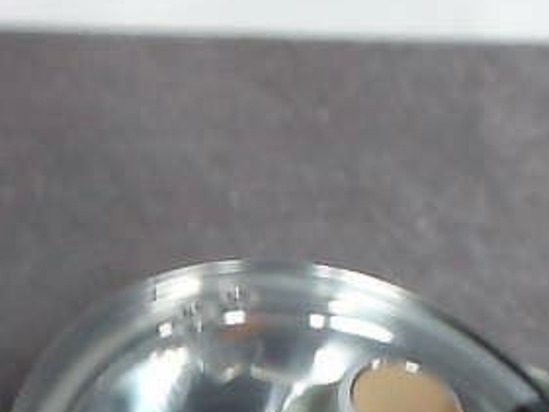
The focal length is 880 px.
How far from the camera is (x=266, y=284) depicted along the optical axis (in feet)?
1.252

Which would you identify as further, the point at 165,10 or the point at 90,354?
the point at 165,10

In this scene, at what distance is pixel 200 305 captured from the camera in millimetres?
362

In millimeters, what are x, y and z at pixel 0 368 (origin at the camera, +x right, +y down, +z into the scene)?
(-149, 88, 483)

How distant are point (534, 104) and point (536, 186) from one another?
156 mm

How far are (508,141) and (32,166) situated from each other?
0.453m

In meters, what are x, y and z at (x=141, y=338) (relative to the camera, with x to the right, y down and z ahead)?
(-0.052, 0.052, 0.345)

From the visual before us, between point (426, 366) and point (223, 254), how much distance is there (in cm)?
24.0

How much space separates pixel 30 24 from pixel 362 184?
0.979ft

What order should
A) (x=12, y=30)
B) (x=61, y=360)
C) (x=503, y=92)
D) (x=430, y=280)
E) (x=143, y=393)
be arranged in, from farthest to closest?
(x=503, y=92) → (x=12, y=30) → (x=430, y=280) → (x=143, y=393) → (x=61, y=360)

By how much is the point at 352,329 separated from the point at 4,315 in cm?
22.5

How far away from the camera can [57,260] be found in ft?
1.836

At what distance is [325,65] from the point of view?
33.87 inches

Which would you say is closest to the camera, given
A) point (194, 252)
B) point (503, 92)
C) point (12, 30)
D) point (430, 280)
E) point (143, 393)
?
point (143, 393)

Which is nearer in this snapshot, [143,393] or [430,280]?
[143,393]

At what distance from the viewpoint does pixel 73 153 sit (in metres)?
0.647

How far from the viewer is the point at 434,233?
70.2 cm

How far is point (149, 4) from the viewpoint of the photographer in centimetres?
78.6

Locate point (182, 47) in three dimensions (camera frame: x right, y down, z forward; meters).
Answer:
(-0.080, -0.138, 0.805)

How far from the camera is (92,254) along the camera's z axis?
571 mm

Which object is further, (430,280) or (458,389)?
(430,280)

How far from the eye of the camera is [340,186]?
71.1cm

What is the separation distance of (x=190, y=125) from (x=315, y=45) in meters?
0.218
